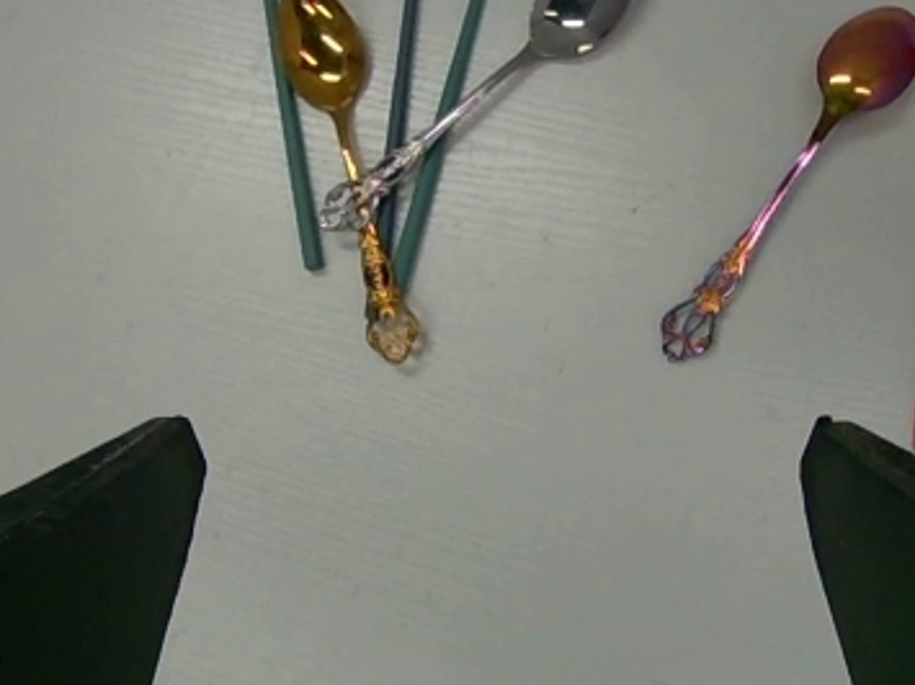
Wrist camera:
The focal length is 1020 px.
The translation of the iridescent purple spoon @ (872, 57) that puts it where the silver spoon @ (581, 6) is, in camera coordinates, is 10.7 centimetres to the left, 2.4 centimetres up and 2.0 centimetres forward.
To reach the iridescent purple spoon @ (872, 57), the gold spoon @ (323, 45) would have to move horizontally in the image, toward the right.
